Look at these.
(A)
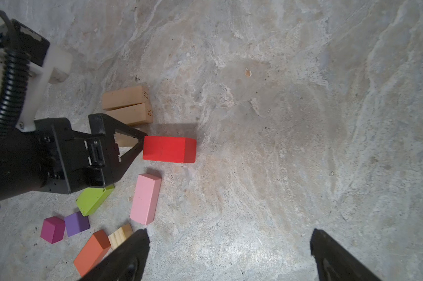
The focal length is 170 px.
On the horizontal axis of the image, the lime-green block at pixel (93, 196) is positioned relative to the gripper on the left.
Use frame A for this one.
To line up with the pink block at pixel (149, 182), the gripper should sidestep left.
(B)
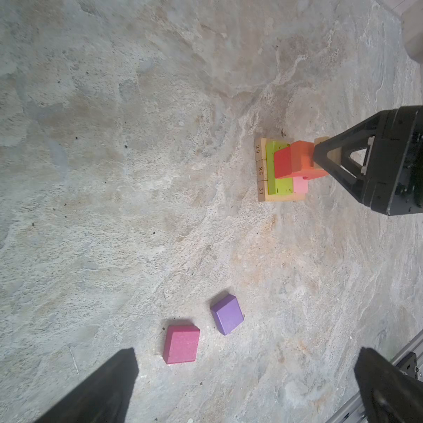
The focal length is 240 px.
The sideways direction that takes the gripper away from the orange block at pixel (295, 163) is left.
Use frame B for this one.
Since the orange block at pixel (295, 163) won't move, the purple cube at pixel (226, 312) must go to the right in the image to meet it.
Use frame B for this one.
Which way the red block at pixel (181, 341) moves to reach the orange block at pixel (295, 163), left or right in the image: right.
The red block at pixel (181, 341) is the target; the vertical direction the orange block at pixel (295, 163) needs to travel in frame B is down.
